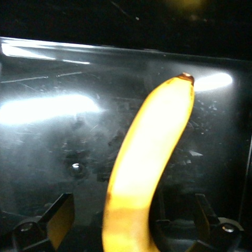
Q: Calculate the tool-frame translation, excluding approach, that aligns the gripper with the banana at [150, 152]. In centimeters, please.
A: 1.3 to the right, then 4.8 up
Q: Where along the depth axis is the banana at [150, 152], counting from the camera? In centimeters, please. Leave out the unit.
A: 13.9
